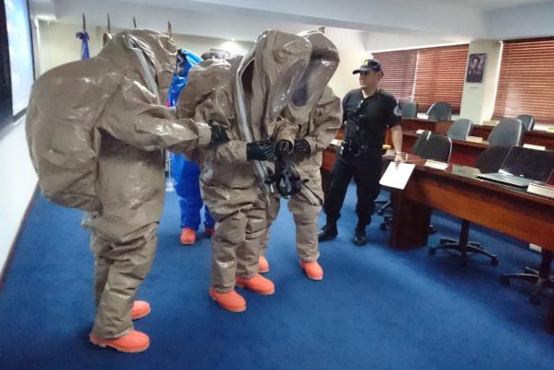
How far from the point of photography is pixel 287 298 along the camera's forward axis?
86.7 inches

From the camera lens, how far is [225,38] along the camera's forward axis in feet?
27.0

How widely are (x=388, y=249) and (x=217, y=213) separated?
1.60 metres

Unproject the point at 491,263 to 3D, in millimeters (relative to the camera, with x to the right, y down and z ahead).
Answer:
(1554, 570, 2825)

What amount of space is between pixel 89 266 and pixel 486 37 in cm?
697

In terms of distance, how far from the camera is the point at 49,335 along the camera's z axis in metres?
1.77

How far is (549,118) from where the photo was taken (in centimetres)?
618

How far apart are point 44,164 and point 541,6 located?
6.99 m

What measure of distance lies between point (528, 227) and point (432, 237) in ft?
4.02

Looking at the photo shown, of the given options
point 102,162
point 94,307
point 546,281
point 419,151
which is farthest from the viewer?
point 419,151

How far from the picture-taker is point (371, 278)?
251 cm

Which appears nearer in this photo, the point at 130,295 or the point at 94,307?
the point at 130,295

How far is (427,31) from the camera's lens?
6.31 metres

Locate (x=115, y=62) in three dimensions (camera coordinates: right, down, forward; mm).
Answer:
(-594, -451, 1439)

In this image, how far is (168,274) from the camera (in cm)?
242

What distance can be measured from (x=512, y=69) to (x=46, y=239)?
7.23 metres

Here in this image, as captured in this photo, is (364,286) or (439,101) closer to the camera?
(364,286)

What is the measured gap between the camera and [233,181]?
1936 mm

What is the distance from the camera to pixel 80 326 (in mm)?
1849

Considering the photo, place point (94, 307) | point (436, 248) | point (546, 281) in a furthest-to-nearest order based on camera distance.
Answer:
point (436, 248) > point (546, 281) > point (94, 307)

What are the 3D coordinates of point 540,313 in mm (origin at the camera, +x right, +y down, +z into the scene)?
(1487, 723, 2193)

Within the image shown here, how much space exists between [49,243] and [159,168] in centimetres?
171

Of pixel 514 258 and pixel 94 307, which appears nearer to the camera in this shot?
pixel 94 307
